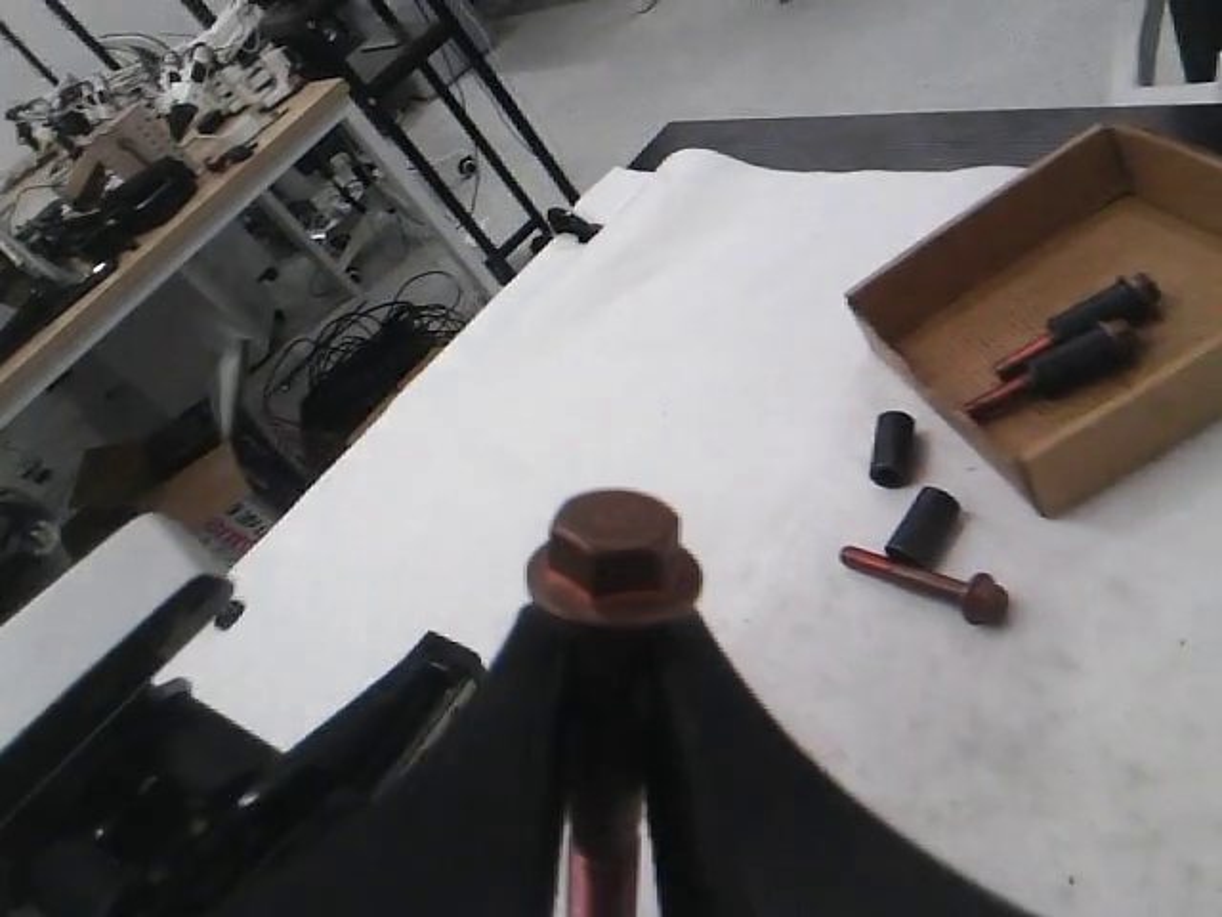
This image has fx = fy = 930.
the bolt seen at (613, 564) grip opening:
0.8 in
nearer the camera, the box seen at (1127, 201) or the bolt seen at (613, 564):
the bolt
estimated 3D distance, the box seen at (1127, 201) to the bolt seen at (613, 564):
18.6 in
